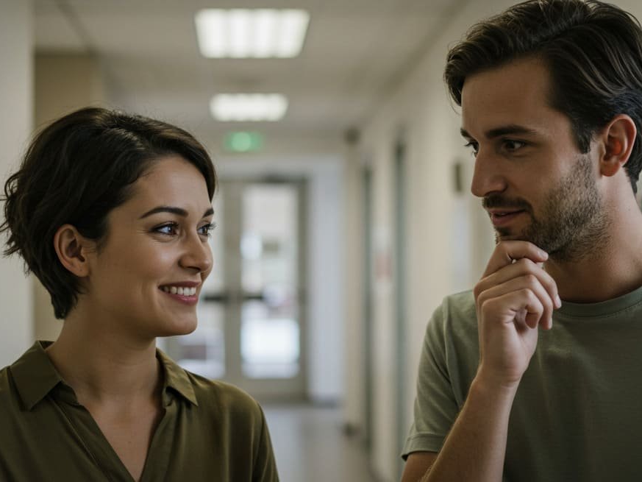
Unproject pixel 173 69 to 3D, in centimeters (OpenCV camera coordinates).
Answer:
(-97, -113, 565)

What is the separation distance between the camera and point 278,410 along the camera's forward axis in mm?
9886

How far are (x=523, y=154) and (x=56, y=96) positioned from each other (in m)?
4.12

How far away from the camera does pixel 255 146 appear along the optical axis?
8.08 m

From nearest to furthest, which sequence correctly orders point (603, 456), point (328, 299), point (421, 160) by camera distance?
point (603, 456), point (421, 160), point (328, 299)

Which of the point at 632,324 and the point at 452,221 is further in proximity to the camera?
the point at 452,221

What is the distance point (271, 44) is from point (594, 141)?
372 cm

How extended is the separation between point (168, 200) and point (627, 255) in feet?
2.59

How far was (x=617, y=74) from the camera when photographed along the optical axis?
4.69 feet

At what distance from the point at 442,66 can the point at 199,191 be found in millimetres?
3116

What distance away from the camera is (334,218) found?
415 inches

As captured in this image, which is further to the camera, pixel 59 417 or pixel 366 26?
pixel 366 26

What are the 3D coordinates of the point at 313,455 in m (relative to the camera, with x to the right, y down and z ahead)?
(-0.06, 1.88, 7.47)

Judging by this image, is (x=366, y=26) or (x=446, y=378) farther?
(x=366, y=26)

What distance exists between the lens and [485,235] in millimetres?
3790

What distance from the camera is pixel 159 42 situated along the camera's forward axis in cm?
488

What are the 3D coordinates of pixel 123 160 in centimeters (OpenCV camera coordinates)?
(-34, -14, 147)

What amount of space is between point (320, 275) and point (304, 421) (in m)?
1.94

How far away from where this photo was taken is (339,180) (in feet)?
34.3

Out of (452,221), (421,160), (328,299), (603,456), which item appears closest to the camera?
(603,456)

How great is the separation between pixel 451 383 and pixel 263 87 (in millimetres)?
4983

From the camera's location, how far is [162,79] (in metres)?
5.97

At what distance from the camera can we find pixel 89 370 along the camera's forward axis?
148cm
